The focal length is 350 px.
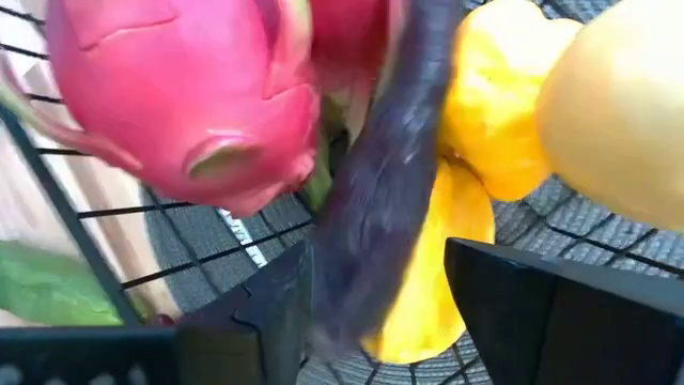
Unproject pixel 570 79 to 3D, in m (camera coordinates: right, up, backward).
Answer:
(0.063, 0.033, -0.098)

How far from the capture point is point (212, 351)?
4.0 centimetres

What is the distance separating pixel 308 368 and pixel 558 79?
0.209 m

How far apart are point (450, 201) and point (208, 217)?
0.558 ft

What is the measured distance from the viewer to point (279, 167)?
0.128m

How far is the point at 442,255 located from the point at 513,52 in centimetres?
8.9

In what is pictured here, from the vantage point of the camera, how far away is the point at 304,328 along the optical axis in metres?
0.088

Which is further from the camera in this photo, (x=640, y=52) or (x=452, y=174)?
(x=452, y=174)

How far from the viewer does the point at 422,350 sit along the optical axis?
0.160m

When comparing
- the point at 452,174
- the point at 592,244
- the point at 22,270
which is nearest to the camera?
the point at 452,174

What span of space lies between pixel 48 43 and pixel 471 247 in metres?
0.141

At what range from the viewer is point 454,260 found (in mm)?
96

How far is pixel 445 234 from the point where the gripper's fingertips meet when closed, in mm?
54

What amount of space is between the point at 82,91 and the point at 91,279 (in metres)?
0.191

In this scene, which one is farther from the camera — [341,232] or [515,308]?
[341,232]

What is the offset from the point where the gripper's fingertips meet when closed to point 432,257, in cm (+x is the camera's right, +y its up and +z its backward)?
(2.6, -0.9, -4.1)

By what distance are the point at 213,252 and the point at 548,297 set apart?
222 mm

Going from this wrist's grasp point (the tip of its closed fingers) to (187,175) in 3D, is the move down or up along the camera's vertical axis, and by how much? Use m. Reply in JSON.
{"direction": "up", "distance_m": 0.025}

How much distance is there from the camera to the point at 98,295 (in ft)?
0.769

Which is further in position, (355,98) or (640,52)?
(355,98)

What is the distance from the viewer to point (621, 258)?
0.611 feet

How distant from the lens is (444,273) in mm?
152

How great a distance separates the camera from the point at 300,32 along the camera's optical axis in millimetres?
113

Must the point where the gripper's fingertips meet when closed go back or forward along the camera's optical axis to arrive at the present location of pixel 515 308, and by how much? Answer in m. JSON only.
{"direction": "back", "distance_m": 0.040}

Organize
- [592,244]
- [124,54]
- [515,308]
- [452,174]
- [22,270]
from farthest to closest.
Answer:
[22,270] → [592,244] → [452,174] → [124,54] → [515,308]

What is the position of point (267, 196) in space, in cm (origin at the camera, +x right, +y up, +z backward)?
(-3.2, -0.1, -13.5)

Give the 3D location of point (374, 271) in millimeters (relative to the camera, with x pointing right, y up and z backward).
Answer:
(8, -23, -103)
